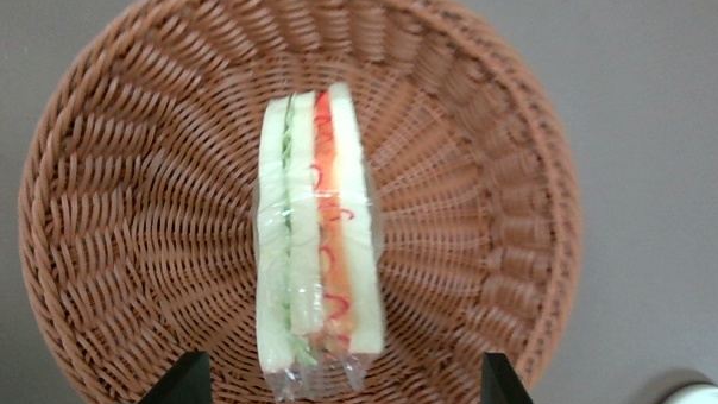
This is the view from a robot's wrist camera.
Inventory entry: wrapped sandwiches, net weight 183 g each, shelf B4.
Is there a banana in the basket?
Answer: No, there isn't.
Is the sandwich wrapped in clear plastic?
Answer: Yes, it is.
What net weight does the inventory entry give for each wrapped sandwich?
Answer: The entry gives a net weight of 183 g each.
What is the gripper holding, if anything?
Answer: Nothing.
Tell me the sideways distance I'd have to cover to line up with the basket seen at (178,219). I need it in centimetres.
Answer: 11.1 cm to the left.
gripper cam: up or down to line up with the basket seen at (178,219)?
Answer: Up.
